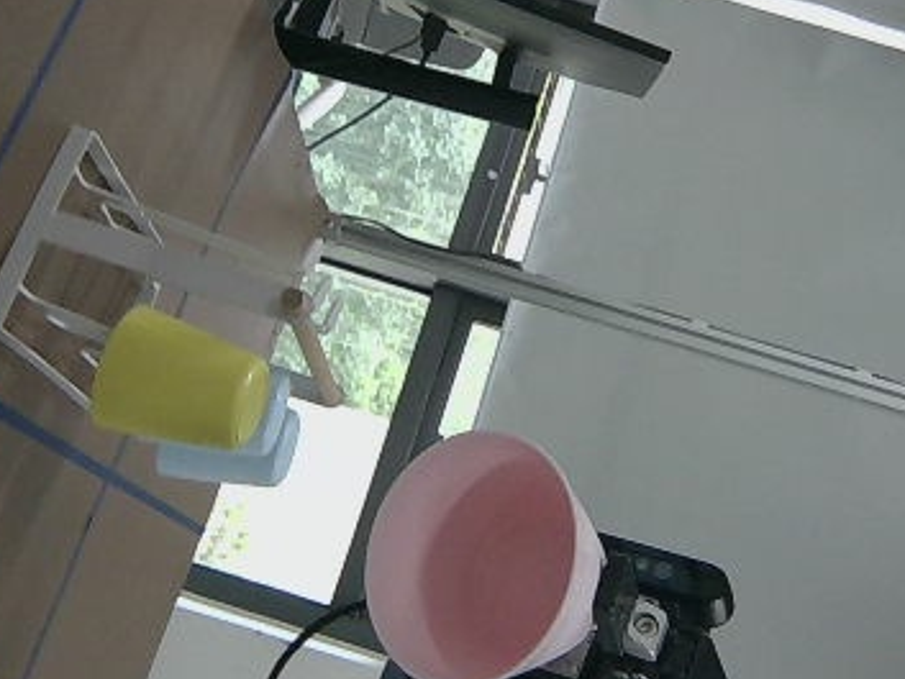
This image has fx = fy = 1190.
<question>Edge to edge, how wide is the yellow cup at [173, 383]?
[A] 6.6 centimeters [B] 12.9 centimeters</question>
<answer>A</answer>
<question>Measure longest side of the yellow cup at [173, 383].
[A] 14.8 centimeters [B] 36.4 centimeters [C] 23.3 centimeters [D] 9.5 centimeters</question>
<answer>D</answer>
